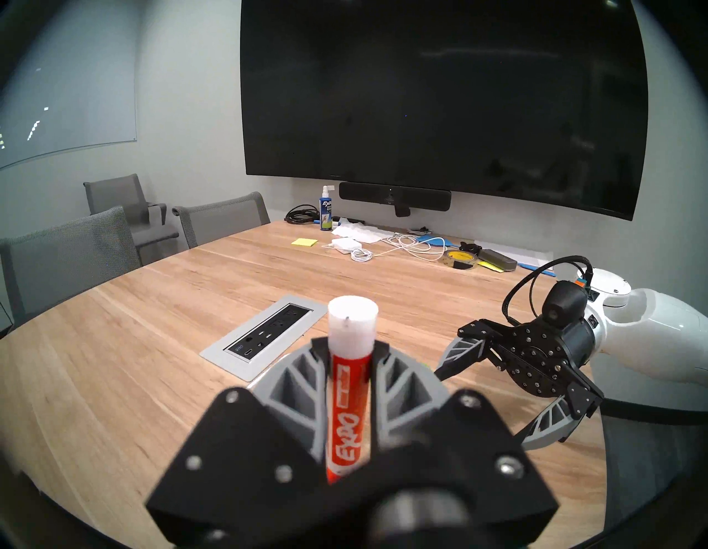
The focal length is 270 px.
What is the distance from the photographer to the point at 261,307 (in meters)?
0.58

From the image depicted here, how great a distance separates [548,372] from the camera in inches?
9.36

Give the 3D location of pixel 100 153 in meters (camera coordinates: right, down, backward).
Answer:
(-1.928, -0.909, -1.657)

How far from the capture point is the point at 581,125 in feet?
2.29

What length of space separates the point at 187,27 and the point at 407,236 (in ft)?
6.24

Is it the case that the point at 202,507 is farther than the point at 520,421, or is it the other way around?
the point at 520,421

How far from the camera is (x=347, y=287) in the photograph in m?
0.68

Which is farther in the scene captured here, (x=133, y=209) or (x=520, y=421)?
(x=133, y=209)

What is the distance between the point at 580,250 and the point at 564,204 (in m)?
0.26

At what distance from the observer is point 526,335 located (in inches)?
10.16

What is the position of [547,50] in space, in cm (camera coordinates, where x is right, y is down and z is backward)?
(61.4, -69.9, -65.7)

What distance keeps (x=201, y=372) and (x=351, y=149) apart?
3.220 ft

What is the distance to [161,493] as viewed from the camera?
0.140 feet

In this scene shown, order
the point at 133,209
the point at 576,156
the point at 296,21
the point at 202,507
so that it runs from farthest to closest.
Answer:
the point at 133,209 > the point at 296,21 > the point at 576,156 > the point at 202,507

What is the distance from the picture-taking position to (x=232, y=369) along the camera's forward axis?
0.40 m

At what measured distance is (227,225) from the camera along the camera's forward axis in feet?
3.59

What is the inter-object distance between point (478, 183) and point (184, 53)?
1917 millimetres

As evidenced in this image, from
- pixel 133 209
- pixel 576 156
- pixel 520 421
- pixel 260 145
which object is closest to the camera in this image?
pixel 520 421

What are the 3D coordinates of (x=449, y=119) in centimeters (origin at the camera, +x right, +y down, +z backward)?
(34.0, -53.2, -88.6)

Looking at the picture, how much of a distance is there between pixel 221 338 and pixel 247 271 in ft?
1.02

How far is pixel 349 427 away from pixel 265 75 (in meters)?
1.45

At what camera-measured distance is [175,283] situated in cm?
65.9

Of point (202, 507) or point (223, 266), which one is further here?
point (223, 266)
